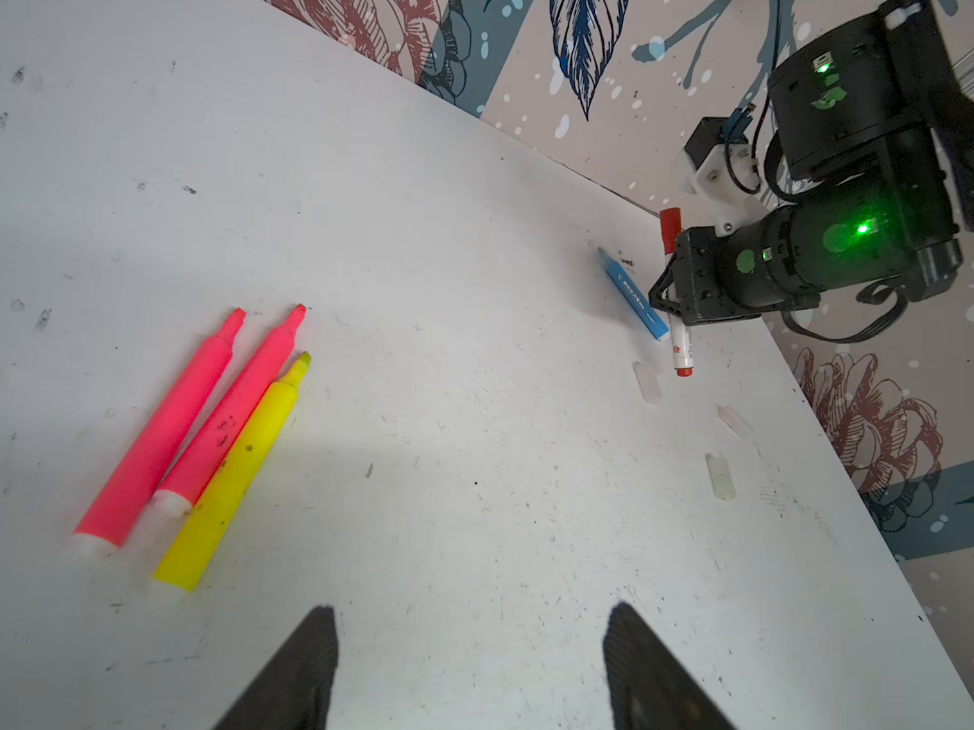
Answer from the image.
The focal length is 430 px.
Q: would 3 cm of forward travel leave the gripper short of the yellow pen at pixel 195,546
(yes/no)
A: yes
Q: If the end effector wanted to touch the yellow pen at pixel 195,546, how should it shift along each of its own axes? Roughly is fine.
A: 10 cm left, 4 cm down, 6 cm forward
